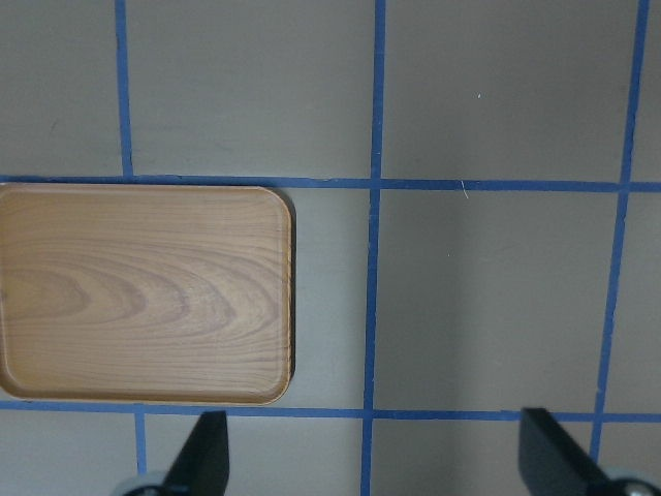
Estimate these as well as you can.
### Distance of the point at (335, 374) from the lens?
Around 496 mm

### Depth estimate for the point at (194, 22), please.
Around 446 mm

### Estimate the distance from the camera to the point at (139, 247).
Around 475 mm

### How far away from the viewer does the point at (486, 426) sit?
Around 502 mm

